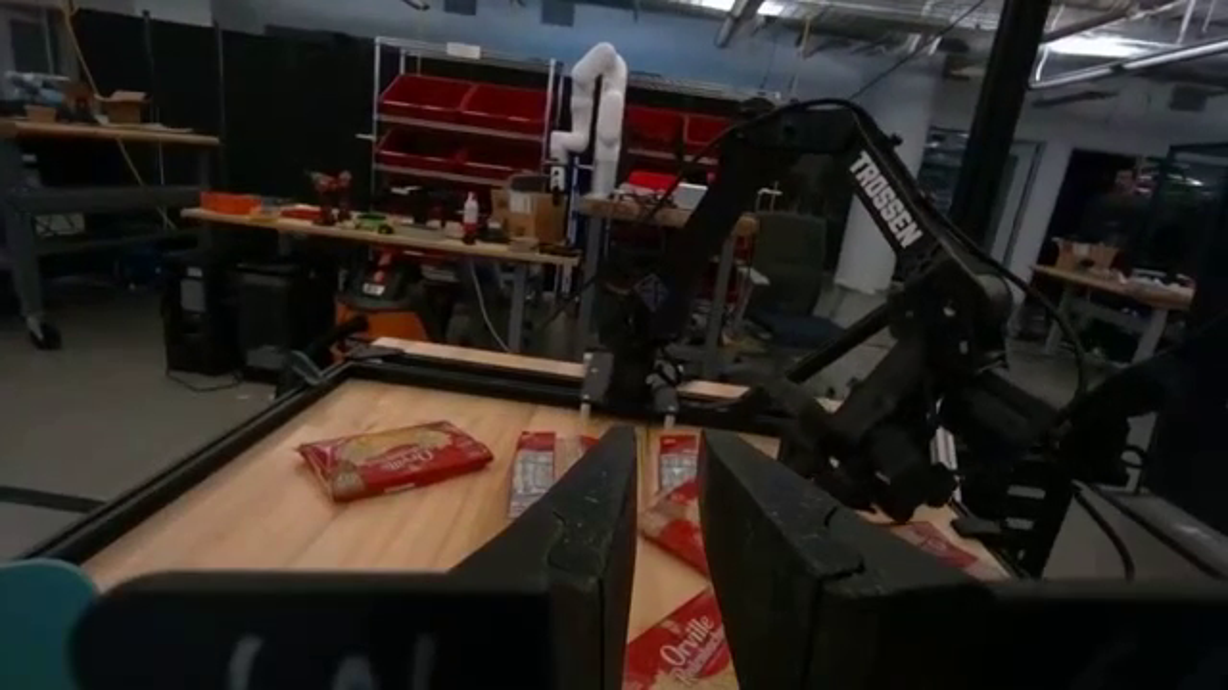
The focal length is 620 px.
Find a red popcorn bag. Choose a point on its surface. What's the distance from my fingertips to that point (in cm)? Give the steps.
Where the fingertips would meet: pixel (675, 459), depth ~ 11.0 cm
Red popcorn bag: pixel (377, 462), depth ~ 57.4 cm
Forward = object depth - fingertip depth = 57.4 - 11.0 = 46.4 cm
Right of the fingertips ~ -23.3 cm
Down from the fingertips ~ 8.5 cm
Distance = sqrt(forward**2 + right**2 + down**2) = sqrt(46.4**2 + (-23.3)**2 + 8.5**2) = 52.6 cm
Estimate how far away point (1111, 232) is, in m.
4.53
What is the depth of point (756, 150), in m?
0.60
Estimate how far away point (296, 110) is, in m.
3.77
